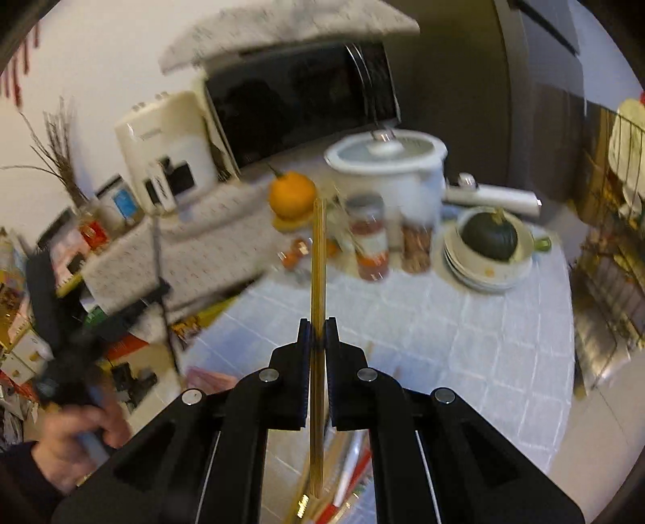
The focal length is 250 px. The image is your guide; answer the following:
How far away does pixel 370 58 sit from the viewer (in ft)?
1.417

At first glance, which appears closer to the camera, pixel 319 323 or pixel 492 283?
pixel 319 323

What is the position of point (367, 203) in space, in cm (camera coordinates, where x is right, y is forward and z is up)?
(7.2, 34.7, 9.1)

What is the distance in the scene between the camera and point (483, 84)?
38.8cm

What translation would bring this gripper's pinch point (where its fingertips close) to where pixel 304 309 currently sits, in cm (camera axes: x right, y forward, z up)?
(-2.5, 29.3, -3.7)

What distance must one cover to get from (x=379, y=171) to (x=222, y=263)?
481 mm

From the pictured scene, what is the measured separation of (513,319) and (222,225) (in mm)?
660

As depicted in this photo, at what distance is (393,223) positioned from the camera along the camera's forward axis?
40.0cm

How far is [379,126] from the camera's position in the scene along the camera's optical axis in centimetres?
55.9

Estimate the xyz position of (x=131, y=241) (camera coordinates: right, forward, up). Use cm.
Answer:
(-49.1, 51.7, 6.6)

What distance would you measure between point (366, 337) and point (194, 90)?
0.693 m

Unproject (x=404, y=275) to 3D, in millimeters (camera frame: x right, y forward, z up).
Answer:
(152, 418, -16)

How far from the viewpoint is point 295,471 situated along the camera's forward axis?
0.229 m

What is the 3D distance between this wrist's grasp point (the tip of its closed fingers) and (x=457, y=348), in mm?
270

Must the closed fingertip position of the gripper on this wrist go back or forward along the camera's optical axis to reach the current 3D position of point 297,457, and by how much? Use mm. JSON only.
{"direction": "forward", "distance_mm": 114}

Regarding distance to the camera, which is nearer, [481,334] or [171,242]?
[481,334]

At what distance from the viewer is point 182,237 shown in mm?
573

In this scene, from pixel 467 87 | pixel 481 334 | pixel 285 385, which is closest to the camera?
pixel 285 385

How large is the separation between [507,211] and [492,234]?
127 millimetres

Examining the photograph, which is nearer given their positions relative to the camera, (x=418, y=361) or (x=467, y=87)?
(x=418, y=361)

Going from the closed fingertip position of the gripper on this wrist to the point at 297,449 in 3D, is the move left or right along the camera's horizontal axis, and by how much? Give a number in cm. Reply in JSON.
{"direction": "left", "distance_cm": 2.8}

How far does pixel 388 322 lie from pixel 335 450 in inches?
7.96

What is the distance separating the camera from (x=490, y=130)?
461 millimetres

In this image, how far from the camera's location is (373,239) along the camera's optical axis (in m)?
0.369

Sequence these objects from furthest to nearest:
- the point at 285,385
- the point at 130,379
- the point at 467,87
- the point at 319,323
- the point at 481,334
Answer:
the point at 130,379
the point at 467,87
the point at 481,334
the point at 319,323
the point at 285,385

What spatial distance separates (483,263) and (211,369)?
0.467 metres

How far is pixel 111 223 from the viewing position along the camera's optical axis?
1.663ft
